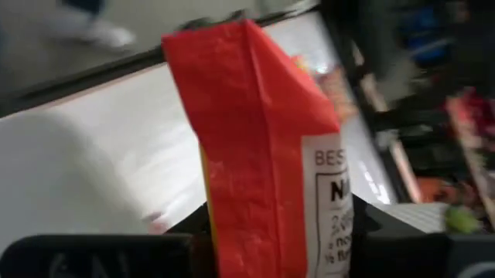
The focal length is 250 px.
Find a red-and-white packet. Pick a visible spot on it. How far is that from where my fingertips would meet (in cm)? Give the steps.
Where the fingertips would meet: at (272, 183), depth ≈ 10.9 cm
Red-and-white packet: at (263, 147), depth ≈ 5.9 cm
Forward = object depth − fingertip depth = 5.9 − 10.9 = -5.0 cm
Right of the fingertips ≈ -0.7 cm
Down from the fingertips ≈ -1.7 cm
Distance = √(forward² + right² + down²) = √((-5.0)² + (-0.7)² + (-1.7)²) = 5.3 cm
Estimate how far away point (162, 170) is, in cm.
31.1
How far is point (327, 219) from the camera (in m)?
0.060
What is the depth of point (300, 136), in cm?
5.9
